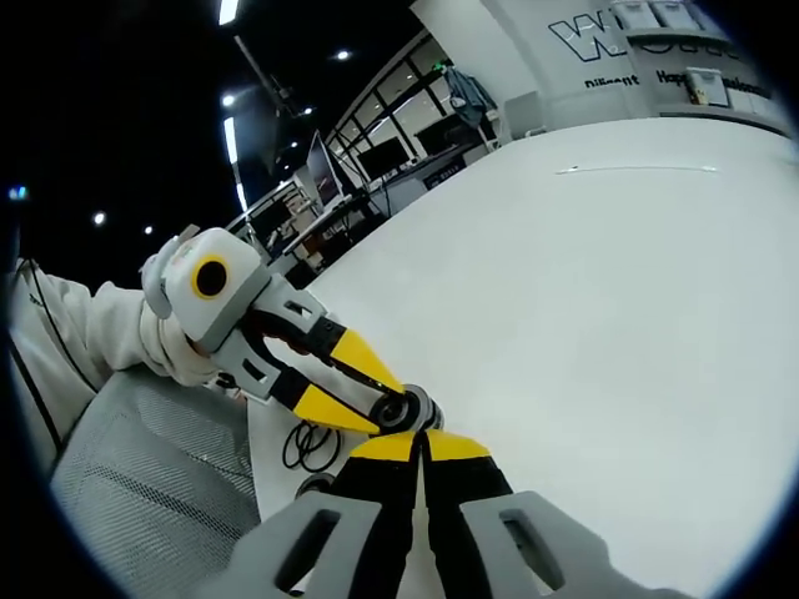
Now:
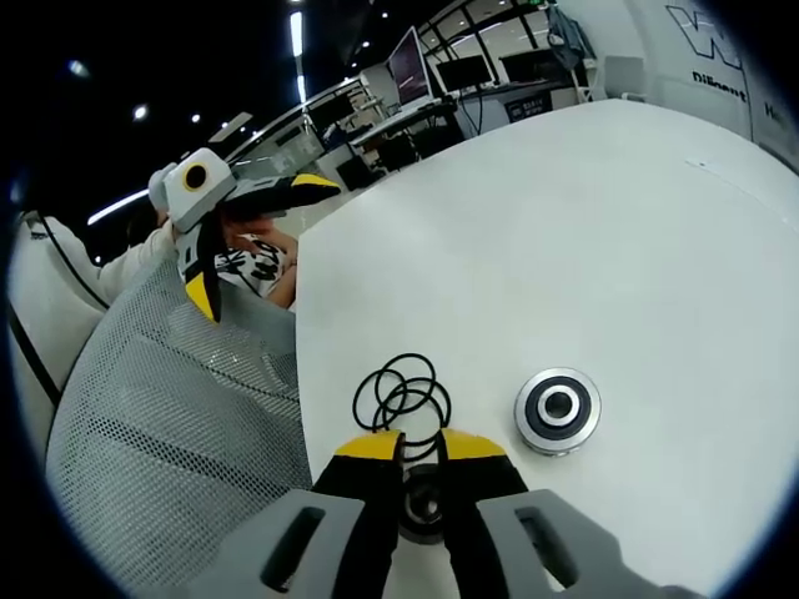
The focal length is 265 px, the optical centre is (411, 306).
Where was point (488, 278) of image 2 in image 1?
[372, 343]
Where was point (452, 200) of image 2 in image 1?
[357, 287]
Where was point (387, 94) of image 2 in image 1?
[315, 195]
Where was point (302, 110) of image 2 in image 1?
[245, 219]
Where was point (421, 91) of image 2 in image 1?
[334, 191]
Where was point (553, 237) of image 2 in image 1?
[424, 294]
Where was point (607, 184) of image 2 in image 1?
[479, 229]
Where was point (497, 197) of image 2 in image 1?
[389, 275]
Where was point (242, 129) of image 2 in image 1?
hidden
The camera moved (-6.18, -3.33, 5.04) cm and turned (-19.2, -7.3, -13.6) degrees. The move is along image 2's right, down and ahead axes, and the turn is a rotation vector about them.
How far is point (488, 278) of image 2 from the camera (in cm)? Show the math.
Same point in image 1: (372, 343)
Lens distortion: small
Corrected for the turn = (372, 343) rotated by (19.2, 7.3, 13.6) degrees = (409, 248)
Disparity in x = 409 - 488 = -79 px
Pixels from centre = 409 - 411 = -2 px
Depth = (focal length * move right - pixels from centre * move ahead) / disparity = (265 * (-6.18) - (-2) * 5.04) / (-79) = (-1637.7 - (-10.08)) / (-79) = -1627.62 / (-79) = 20.6 cm
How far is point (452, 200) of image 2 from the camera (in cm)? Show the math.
Same point in image 1: (357, 287)
Lens distortion: too large to triangulate
Depth by eye: about 31.8 cm
